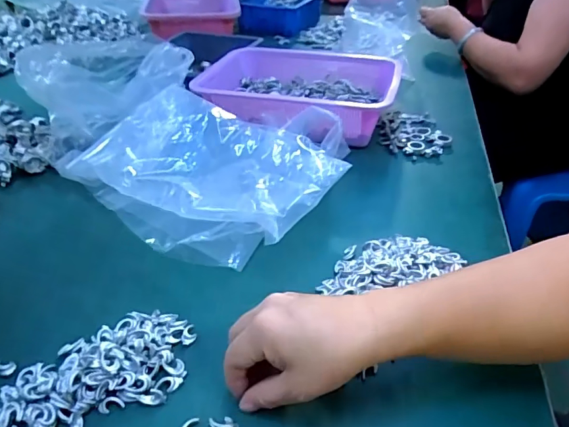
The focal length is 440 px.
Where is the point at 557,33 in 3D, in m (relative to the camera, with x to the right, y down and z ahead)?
(0.520, -0.344, 0.787)

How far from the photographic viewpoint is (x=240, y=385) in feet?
1.077

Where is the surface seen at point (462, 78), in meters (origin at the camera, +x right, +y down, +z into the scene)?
(0.365, -0.277, 0.867)

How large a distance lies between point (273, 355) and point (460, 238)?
28.5cm

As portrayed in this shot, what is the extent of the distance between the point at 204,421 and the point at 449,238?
12.36 inches

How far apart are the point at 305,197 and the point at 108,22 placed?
3.145 ft

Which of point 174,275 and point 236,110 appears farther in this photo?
point 236,110

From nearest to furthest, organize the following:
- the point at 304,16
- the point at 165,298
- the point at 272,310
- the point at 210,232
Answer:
the point at 272,310
the point at 165,298
the point at 210,232
the point at 304,16

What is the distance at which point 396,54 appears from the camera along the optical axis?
0.863m

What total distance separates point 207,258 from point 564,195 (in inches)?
38.83

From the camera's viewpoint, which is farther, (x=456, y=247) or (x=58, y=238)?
(x=58, y=238)

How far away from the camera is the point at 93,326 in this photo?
1.309 feet

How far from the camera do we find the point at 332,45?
1068 mm

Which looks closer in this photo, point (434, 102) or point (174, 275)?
point (174, 275)

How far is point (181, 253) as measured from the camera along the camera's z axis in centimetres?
48.3

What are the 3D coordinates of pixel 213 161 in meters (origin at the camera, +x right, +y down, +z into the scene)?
(-0.086, -0.065, 0.556)

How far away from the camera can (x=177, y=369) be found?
0.362 m

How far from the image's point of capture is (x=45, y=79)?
1.924 feet

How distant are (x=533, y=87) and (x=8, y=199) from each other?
0.927m

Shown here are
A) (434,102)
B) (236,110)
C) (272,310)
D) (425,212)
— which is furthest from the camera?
(434,102)

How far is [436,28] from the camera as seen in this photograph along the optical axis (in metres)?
0.986

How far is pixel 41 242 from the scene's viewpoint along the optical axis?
49.9 cm

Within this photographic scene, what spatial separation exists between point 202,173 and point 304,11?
88.0cm
